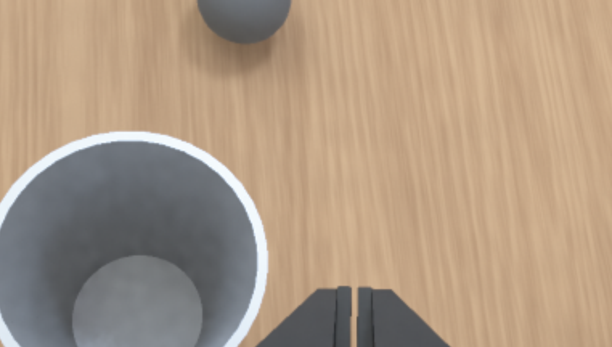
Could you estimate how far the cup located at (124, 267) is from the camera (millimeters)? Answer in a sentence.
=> The camera is separated from the cup located at (124, 267) by 363 mm.
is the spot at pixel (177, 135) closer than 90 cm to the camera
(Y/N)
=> Y.
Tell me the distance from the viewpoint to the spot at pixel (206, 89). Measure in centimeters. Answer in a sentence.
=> The spot at pixel (206, 89) is at a depth of 39.9 cm.
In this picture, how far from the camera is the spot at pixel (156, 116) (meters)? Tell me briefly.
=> The depth of the spot at pixel (156, 116) is 0.391 m.
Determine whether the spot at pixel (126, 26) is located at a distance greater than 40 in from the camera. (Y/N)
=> N.
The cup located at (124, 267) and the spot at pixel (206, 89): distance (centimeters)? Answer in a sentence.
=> The real-world distance between the cup located at (124, 267) and the spot at pixel (206, 89) is approximately 9.1 cm.
